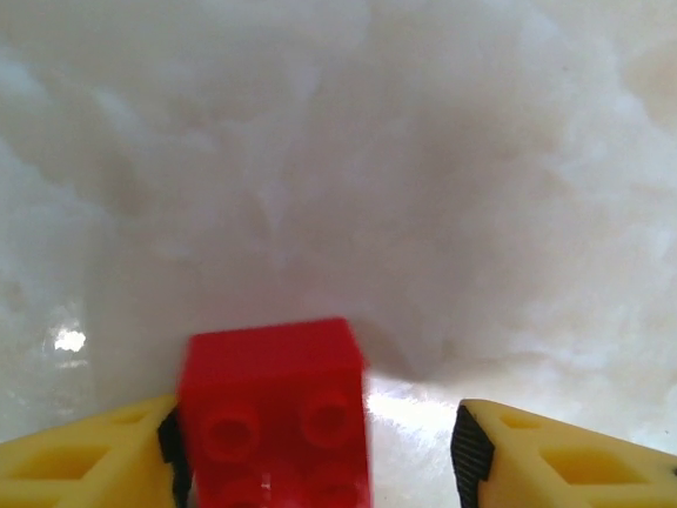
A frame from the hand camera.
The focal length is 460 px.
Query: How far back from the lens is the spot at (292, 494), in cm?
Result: 8.3 cm
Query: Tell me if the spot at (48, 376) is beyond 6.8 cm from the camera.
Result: yes
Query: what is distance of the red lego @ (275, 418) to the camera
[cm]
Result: 7.8 cm
